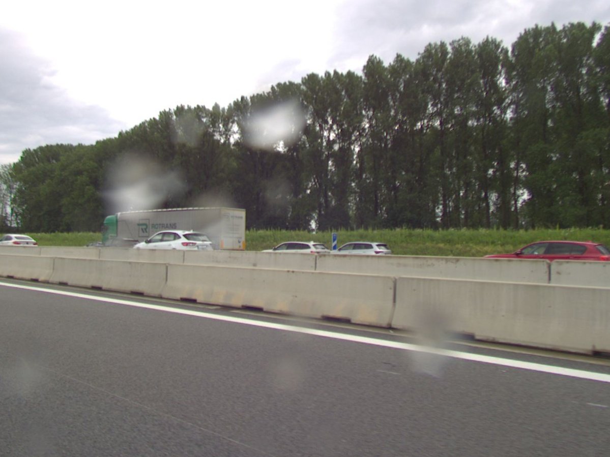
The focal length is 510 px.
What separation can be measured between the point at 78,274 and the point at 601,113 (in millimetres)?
90447

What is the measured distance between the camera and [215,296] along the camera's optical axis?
35.2ft

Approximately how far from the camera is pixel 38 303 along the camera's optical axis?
10.6 metres

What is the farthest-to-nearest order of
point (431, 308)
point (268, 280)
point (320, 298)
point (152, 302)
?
1. point (152, 302)
2. point (268, 280)
3. point (320, 298)
4. point (431, 308)

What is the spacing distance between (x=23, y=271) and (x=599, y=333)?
16.9 metres

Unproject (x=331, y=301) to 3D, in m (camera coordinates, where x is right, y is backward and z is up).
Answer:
(0.44, -9.02, -1.25)

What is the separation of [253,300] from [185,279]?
7.32 ft

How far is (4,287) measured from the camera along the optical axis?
47.0 feet

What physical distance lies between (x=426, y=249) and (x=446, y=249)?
1861 millimetres

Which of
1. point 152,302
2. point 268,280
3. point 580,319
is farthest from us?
point 152,302

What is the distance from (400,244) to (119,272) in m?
40.8

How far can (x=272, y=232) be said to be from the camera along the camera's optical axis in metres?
64.1

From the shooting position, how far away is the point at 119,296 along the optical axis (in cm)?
1229

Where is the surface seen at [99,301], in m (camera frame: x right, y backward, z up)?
(-4.62, -11.01, -1.60)

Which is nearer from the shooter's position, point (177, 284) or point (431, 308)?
point (431, 308)

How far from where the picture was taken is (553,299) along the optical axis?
6.96m

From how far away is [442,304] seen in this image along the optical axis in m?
7.85

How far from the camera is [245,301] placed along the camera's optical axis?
33.3 ft

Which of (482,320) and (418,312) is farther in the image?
(418,312)

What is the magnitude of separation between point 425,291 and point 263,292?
3.31 metres

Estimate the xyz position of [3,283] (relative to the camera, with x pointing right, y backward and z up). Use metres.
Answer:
(-9.86, -15.69, -1.74)

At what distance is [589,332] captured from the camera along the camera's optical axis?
6.68 m

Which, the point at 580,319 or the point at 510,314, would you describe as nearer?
the point at 580,319
